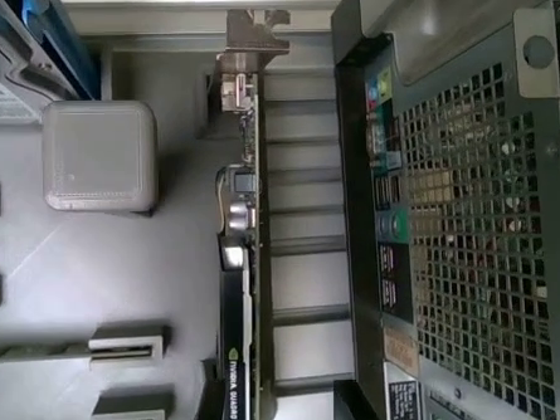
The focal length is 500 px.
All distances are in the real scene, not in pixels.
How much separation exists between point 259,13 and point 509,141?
0.09 meters

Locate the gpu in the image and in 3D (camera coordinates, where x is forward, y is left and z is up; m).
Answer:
(239, 276), at (0.189, 0.016, -0.025)

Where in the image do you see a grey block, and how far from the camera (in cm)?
(100, 156), 12.4 cm

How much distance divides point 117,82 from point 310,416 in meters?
0.21

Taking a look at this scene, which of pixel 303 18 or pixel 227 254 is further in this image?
pixel 303 18

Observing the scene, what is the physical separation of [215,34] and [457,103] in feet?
0.49

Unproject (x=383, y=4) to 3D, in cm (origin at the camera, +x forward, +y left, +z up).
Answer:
(21.0, -4.3, 8.7)

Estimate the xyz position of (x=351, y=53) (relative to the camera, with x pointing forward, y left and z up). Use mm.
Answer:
(254, -36, 80)

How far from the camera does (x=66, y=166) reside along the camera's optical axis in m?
0.12

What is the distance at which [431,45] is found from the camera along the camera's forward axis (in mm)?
203

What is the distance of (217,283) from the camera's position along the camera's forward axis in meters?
0.27

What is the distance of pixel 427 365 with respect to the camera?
220mm

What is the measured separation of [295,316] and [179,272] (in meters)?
0.07

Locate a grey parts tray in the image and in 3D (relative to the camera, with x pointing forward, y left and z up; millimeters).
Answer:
(171, 276), at (263, 58, -35)

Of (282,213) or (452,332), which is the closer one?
(452,332)

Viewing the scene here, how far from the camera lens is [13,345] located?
24.4cm

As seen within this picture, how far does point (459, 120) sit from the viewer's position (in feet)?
0.60

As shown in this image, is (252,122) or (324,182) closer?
(252,122)

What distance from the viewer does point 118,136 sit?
12.5 centimetres

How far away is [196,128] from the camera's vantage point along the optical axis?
0.881 ft
